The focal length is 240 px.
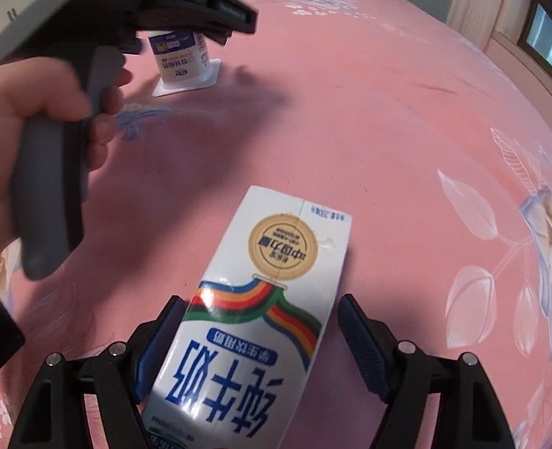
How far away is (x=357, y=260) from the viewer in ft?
0.396

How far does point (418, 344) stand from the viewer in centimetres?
9.9

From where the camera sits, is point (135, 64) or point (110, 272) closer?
point (110, 272)

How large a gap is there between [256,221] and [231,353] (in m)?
0.050

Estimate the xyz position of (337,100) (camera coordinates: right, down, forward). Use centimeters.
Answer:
(5.3, -10.4, 18.1)

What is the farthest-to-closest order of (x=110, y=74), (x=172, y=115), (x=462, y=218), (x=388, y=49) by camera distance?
(x=388, y=49) → (x=172, y=115) → (x=462, y=218) → (x=110, y=74)

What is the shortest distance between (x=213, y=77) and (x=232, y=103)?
0.051 m

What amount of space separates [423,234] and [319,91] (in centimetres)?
14.2

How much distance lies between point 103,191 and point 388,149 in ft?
0.659

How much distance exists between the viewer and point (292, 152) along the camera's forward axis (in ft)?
0.498

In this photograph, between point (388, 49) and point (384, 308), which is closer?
point (384, 308)

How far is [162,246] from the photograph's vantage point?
0.393 feet

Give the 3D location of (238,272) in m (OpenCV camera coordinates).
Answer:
(-0.013, 0.017, 0.085)

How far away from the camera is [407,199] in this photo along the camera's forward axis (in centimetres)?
13.8

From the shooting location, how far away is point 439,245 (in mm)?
124

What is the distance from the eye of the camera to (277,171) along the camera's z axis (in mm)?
144

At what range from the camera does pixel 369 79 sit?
0.204 m

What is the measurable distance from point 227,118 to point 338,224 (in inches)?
4.71

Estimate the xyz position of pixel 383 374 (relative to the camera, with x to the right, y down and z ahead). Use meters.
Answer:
(0.037, 0.049, 0.064)

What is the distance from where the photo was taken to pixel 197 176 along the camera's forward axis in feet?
0.460

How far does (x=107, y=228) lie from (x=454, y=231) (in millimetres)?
219

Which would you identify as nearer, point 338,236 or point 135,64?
point 338,236

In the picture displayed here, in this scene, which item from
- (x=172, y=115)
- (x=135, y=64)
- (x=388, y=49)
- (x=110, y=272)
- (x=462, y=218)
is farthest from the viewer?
(x=388, y=49)
